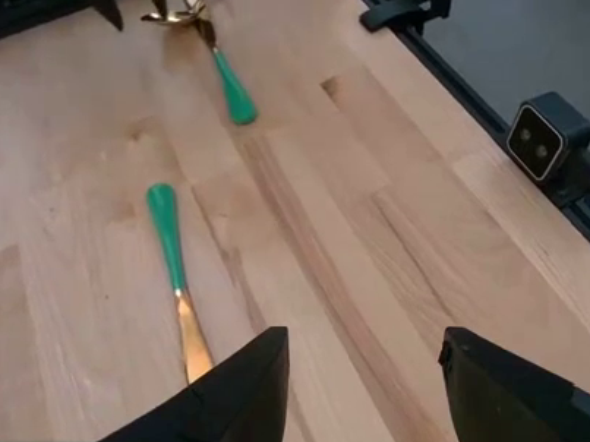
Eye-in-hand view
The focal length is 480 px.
Operator: What lateral offset separates the teal handle located at (160, 195) from the gripper's fingertips in cm? Round it.
Robot: 14 to the left
Operator: The teal handle located at (160, 195) is how far from the camera in cm? Round it. Digits only.
Robot: 37
